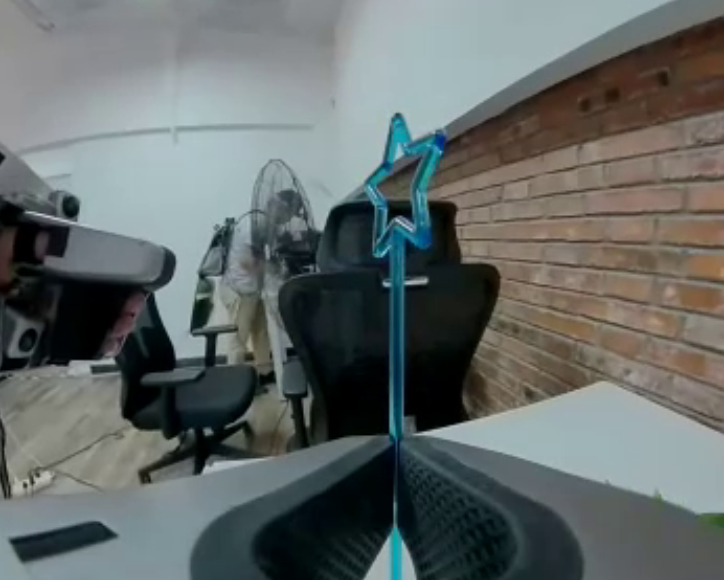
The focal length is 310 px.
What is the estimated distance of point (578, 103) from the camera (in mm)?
575

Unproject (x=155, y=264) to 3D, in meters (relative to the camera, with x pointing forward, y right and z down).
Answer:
(0.184, -0.130, -0.015)

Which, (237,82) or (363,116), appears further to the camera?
(237,82)

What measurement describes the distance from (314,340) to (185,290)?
2.560 metres

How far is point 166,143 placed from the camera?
2537mm

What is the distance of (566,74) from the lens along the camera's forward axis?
525 millimetres

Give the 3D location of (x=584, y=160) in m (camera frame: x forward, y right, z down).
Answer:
(0.593, 0.504, -0.300)

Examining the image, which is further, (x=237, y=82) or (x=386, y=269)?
(x=237, y=82)

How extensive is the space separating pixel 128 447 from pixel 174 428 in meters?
0.907

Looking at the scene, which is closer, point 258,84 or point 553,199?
point 553,199

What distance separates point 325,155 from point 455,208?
8.250ft

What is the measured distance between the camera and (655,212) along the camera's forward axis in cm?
44.5

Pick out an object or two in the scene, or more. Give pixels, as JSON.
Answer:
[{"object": "thin blue star stick", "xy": [398, 367]}]

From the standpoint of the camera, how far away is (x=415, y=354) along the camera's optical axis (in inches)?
30.48

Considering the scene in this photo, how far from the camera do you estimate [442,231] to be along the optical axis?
71.2cm

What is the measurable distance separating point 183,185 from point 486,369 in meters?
2.874

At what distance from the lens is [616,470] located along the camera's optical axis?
1.094 ft

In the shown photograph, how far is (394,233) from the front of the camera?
0.108 m
